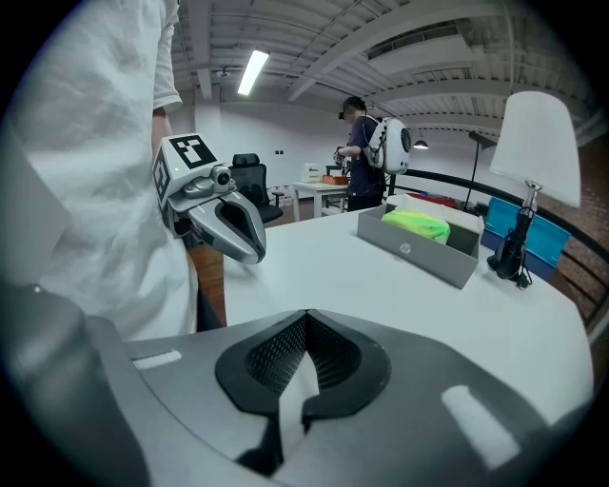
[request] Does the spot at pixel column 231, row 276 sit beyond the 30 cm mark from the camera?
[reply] No
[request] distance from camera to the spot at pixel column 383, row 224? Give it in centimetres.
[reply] Roughly 25.8 cm from the viewpoint.
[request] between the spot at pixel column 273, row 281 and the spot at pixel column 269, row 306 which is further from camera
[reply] I think the spot at pixel column 273, row 281.
